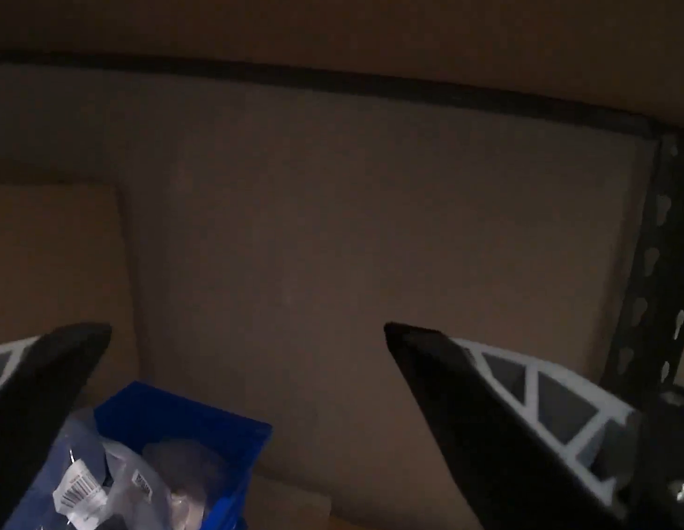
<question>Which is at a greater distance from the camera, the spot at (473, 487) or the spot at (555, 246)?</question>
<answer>spot at (555, 246)</answer>
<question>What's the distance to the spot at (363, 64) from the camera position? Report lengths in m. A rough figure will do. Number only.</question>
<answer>0.30</answer>
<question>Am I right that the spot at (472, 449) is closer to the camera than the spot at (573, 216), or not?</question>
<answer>Yes.</answer>
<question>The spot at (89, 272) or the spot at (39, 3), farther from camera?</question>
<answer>spot at (89, 272)</answer>
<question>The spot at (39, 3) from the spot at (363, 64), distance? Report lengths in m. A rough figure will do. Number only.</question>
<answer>0.21</answer>
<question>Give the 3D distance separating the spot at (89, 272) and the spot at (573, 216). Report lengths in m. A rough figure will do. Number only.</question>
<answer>0.37</answer>
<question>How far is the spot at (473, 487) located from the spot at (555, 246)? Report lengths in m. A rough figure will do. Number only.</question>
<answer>0.31</answer>
